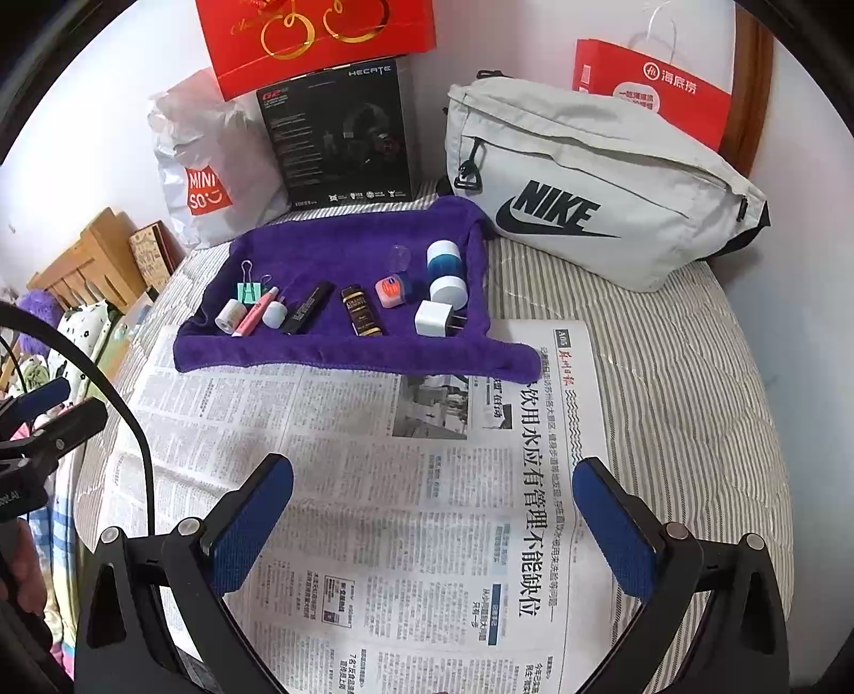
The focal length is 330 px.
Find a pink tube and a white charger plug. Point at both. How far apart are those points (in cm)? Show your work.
Pink tube: pixel (258, 313), depth ≈ 33.3 cm
White charger plug: pixel (432, 318), depth ≈ 28.7 cm
Gap in the image plane ≈ 20.0 cm
Depth gap = 33.3 - 28.7 = 4.6 cm
Total distance = √(gap in the image plane² + depth gap²) = √(20.0² + 4.6²) = 20.5 cm
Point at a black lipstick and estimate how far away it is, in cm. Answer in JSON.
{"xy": [307, 308], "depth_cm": 32.8}
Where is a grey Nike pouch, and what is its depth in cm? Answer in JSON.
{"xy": [593, 187], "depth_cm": 27.6}
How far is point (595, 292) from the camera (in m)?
0.336
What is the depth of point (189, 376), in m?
0.312
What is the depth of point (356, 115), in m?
0.344
